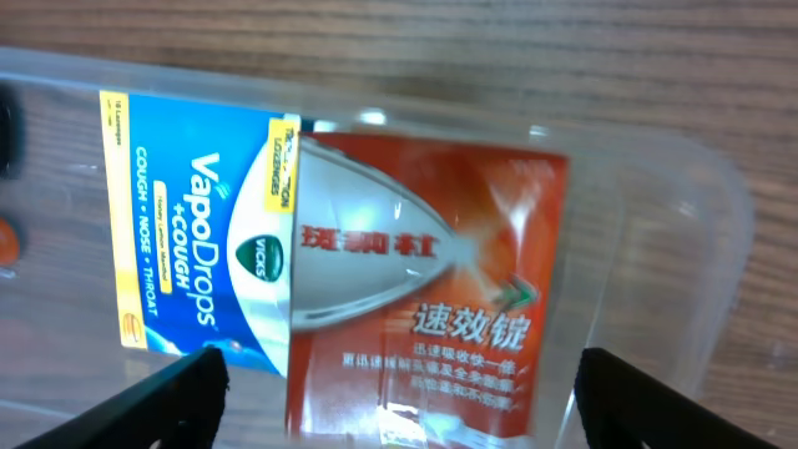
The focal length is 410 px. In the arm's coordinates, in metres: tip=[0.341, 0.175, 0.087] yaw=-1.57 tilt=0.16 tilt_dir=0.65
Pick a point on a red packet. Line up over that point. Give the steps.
Red packet: pixel (428, 230)
Spot straight below the gripper: (401, 332)
Error right in the image ≈ 0.006 m
Error up in the image ≈ 0.028 m
Image right, in the arm's axes = (cos(yaw), sin(yaw)) = (cos(-1.57), sin(-1.57)) = (0.001, -1.000)
Image up, in the arm's axes = (-sin(yaw), cos(yaw)) = (1.000, 0.001)
Move = error right × image right + error up × image up = 0.006 × (0.001, -1.000) + 0.028 × (1.000, 0.001) = (0.028, -0.006) m
Goal = tip + move = (0.341, 0.175) + (0.028, -0.006) = (0.369, 0.169) m
Length of the move = √(0.028² + (-0.006)²) = 0.029 m
Already lined up (within 0.02 m)? 0.029 ≥ 0.02, so no
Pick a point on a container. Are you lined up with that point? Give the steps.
Container: pixel (657, 232)
Spot straight below the gripper: (401, 332)
Error right in the image ≈ 0.103 m
Error up in the image ≈ 0.007 m
Image right, in the arm's axes = (cos(yaw), sin(yaw)) = (cos(-1.57), sin(-1.57)) = (0.001, -1.000)
Image up, in the arm's axes = (-sin(yaw), cos(yaw)) = (1.000, 0.001)
Move = error right × image right + error up × image up = 0.103 × (0.001, -1.000) + 0.007 × (1.000, 0.001) = (0.007, -0.103) m
Goal = tip + move = (0.341, 0.175) + (0.007, -0.103) = (0.348, 0.072) m
Length of the move = √(0.007² + (-0.103)²) = 0.103 m
Lined up (within 0.02 m)? 0.103 ≥ 0.02, so no
